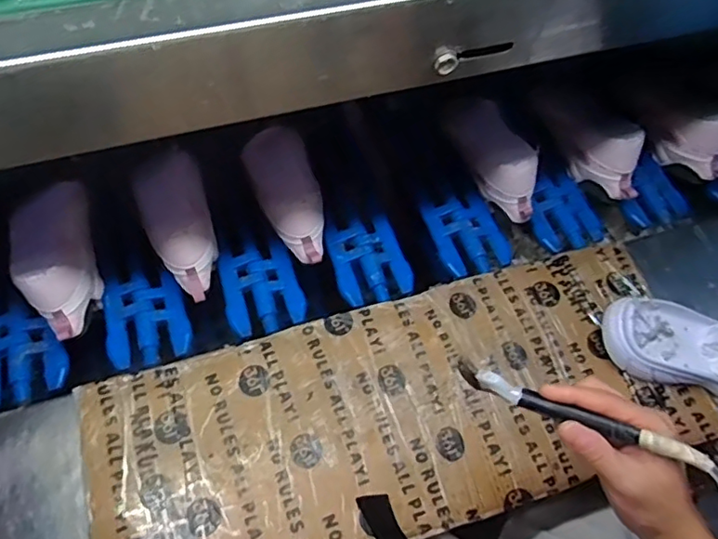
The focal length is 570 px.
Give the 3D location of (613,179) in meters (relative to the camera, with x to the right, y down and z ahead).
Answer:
(0.335, -0.118, 0.755)

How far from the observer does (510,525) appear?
0.562 m

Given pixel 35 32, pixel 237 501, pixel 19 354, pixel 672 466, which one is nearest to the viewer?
pixel 35 32

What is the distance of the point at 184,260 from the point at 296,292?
0.141 m

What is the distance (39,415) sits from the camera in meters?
0.565

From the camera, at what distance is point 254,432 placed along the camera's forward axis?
576 millimetres

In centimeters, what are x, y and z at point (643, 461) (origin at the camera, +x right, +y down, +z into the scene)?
(20.3, 13.7, 41.0)

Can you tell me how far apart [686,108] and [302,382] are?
24.88 inches

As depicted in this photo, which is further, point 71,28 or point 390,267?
point 390,267

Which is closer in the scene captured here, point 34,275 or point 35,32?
point 35,32

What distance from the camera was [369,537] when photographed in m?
0.544

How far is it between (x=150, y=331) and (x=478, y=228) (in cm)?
43.3

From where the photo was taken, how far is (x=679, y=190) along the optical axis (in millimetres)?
826

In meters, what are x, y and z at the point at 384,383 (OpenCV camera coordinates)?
(0.027, 0.123, 0.612)

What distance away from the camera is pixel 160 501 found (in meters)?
0.539

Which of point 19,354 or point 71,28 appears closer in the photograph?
point 71,28

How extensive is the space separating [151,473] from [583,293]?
52.1 centimetres

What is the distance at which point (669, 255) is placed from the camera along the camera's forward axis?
0.737 m

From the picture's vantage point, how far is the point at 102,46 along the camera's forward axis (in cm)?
30.4

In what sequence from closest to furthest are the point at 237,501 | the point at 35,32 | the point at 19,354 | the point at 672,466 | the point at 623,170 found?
the point at 35,32 < the point at 672,466 < the point at 237,501 < the point at 19,354 < the point at 623,170

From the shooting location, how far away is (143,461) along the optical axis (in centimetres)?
54.9

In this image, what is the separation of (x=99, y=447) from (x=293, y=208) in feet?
1.044

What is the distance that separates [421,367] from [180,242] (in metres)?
0.297
